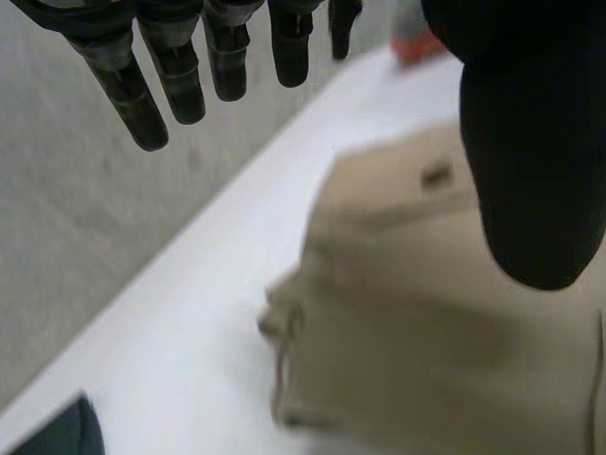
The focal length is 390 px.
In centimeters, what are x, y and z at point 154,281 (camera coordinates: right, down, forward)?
(-18.0, 6.6, 47.3)

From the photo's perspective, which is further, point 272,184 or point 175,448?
point 272,184

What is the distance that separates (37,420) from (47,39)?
470 millimetres

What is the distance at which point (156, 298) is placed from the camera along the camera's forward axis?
42.8 centimetres

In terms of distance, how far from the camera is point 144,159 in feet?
1.98

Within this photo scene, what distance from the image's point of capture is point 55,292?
0.54 metres

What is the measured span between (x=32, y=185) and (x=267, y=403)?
475 mm

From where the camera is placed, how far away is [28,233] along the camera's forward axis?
51.6 centimetres

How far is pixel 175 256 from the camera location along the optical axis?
0.50 meters

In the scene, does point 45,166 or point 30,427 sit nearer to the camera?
point 30,427

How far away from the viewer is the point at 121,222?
0.59 m

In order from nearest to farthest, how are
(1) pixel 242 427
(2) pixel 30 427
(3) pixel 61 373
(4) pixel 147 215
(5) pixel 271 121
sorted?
(1) pixel 242 427 < (2) pixel 30 427 < (3) pixel 61 373 < (4) pixel 147 215 < (5) pixel 271 121

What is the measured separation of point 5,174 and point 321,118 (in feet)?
1.39

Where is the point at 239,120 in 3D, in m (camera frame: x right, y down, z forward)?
(-0.113, -0.192, 0.701)

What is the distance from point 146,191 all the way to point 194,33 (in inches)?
10.69

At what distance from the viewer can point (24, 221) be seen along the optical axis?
512 mm

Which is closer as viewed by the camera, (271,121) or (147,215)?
(147,215)

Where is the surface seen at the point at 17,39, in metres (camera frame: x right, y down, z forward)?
(-0.367, -0.242, 0.502)

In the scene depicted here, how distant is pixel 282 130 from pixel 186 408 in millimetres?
487

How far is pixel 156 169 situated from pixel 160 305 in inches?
11.14

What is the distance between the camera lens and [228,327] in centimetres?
30.2

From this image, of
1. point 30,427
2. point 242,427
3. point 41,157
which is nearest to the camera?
point 242,427

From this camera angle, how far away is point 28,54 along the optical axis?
1.670 feet
